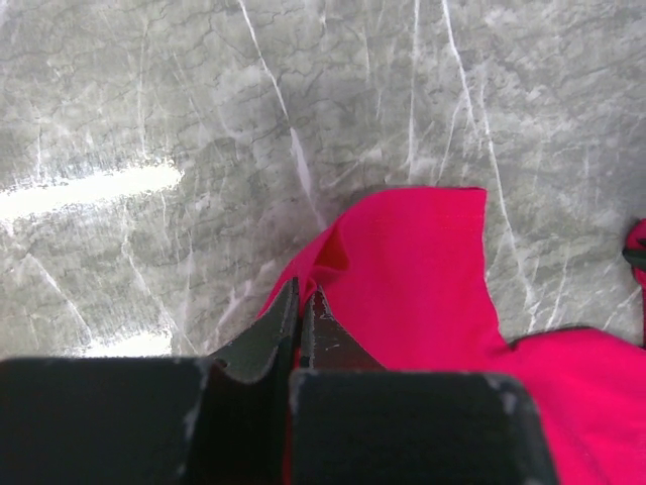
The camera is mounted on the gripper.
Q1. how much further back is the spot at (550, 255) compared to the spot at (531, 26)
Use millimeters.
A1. About 35 millimeters.

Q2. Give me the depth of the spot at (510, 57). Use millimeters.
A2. About 214 millimeters.

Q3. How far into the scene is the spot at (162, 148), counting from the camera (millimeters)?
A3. About 177 millimeters.

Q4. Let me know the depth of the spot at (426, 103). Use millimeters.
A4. About 206 millimeters.

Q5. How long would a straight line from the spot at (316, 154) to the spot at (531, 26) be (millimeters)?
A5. About 140 millimeters.

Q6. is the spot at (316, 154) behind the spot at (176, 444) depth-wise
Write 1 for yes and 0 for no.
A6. 1

